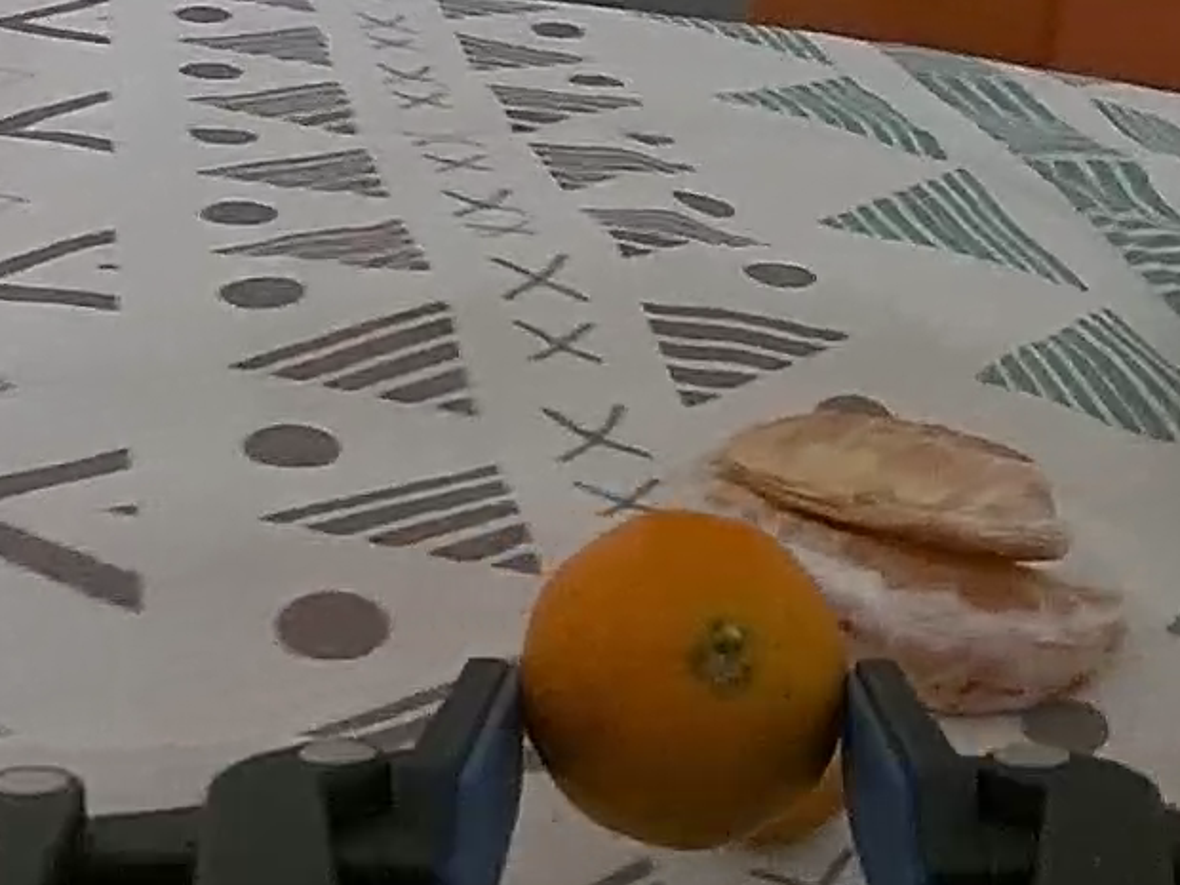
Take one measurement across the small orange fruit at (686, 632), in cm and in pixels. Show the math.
True size ≈ 3.6 cm
Opposite edges: (660, 846), (701, 514)
Size in the image = sqrt((701 - 660)^2 + (846 - 514)^2) = 335 px
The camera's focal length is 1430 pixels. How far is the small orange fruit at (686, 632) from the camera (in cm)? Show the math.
Distance = focal length * true size / size in the image = 1430 * 3.6 / 335 = 15.4 cm
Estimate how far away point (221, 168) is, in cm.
35.2
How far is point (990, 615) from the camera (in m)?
0.24
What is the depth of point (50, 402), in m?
0.26
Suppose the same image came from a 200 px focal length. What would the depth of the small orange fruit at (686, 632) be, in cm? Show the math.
Distance = focal length * true size / size in the image = 200 * 3.6 / 335 = 2.1 cm
